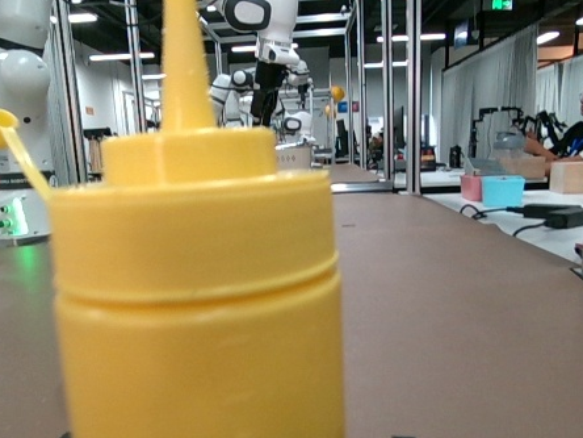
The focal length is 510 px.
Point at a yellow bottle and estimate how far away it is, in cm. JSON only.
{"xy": [198, 278], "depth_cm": 8.5}
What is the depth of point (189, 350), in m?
0.087
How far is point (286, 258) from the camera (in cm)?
9.1
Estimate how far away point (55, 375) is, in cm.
40.6
